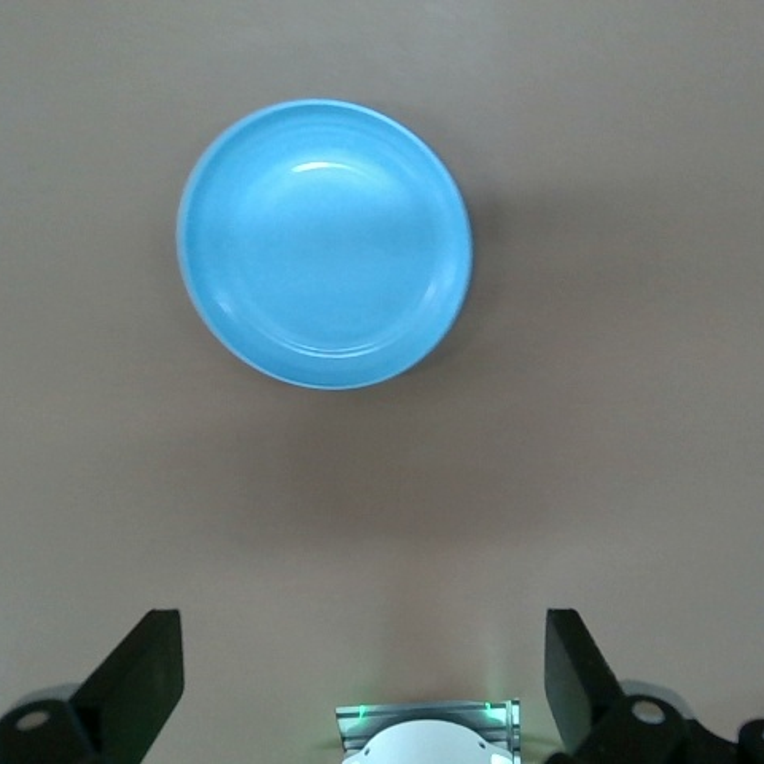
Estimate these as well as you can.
- camera image wise should i go up or down to be aiming at the blue plate at (323, 229)
- up
- What forward distance along the tool axis separates the fingertips from the blue plate at (323, 229)? Spell it out.
- twenty-eight centimetres
- Left of the end effector or right of it, where's the blue plate at (323, 229)?
- left
